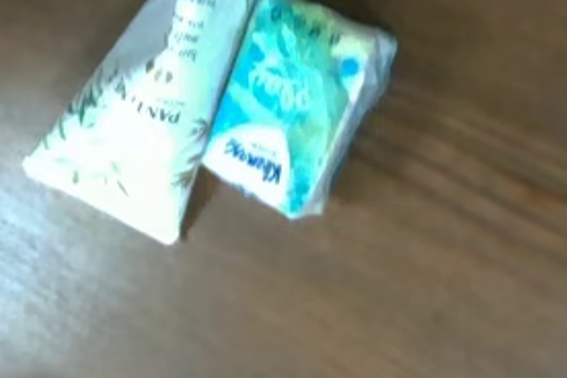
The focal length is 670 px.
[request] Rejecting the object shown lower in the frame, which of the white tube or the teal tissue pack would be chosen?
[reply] the teal tissue pack
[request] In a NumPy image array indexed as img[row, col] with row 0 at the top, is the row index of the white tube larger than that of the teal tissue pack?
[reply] yes
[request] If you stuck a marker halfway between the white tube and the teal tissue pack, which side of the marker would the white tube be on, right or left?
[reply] left
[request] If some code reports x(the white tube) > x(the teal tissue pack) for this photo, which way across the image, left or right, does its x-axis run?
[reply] left
